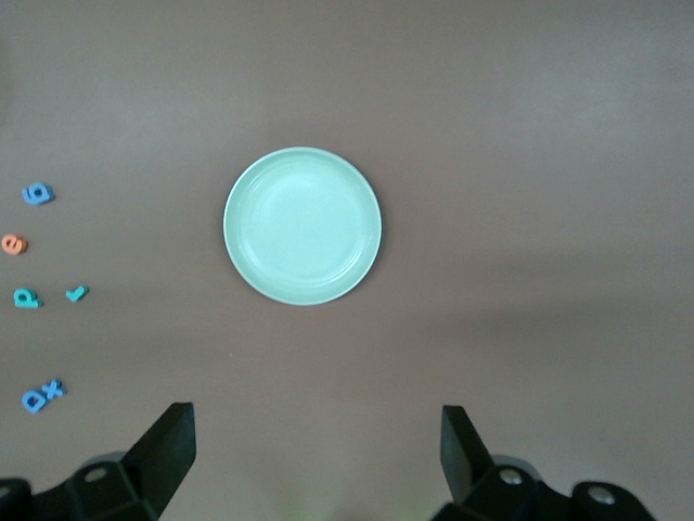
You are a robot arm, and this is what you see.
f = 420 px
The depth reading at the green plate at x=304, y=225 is 21.5 inches.
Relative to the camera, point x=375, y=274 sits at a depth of 22.3 inches.
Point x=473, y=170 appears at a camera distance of 21.1 inches.
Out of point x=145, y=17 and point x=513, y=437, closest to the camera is point x=145, y=17.
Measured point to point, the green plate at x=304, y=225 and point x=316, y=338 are 6.3 inches apart.
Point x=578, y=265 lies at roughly 22.1 inches from the camera.
